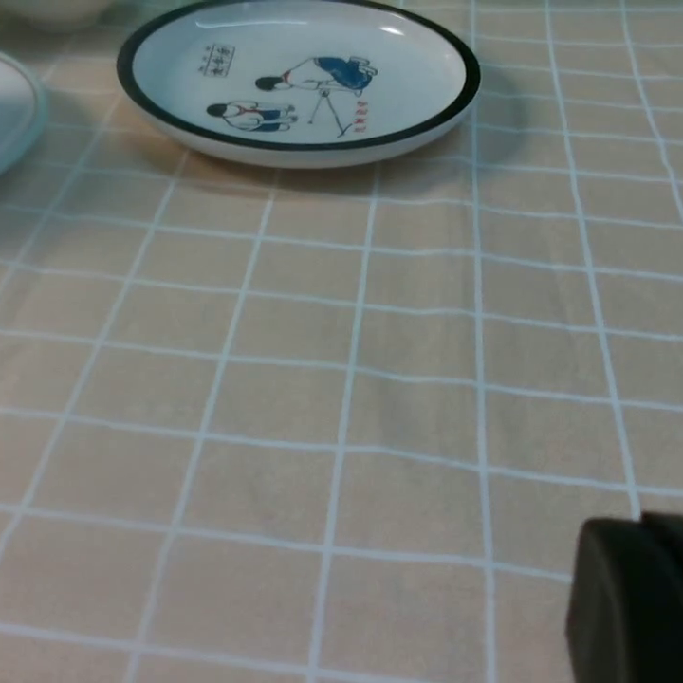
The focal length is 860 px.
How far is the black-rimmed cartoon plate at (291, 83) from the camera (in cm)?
44.2
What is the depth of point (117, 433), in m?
0.297
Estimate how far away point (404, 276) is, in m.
0.369
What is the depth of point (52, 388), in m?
0.312
